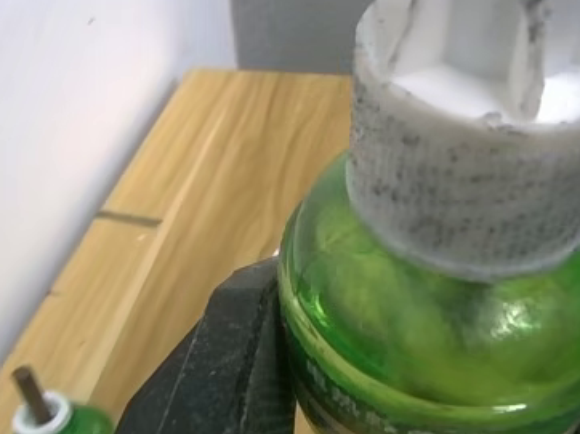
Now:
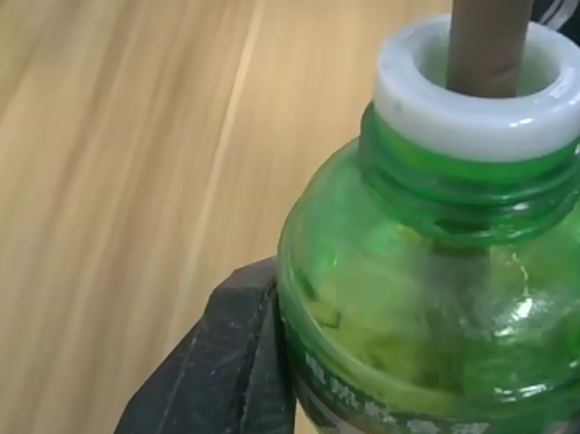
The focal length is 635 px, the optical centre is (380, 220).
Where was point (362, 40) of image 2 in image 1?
out of view
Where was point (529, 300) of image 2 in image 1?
moved
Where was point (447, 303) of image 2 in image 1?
moved
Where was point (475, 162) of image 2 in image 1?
moved
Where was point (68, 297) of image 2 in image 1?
out of view
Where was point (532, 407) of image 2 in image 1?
on the gripper
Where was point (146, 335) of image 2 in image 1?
out of view
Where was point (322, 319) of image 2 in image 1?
moved
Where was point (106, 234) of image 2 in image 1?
out of view
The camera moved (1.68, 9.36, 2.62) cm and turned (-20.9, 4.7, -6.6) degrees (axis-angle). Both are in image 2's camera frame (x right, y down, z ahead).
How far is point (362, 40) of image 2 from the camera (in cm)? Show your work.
Same point in image 1: out of view, so can't triangulate
Depth by eye ≈ 28.4 cm
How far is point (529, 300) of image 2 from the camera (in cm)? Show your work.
Same point in image 1: it moved, so can't triangulate
Depth by eye ≈ 6.5 cm
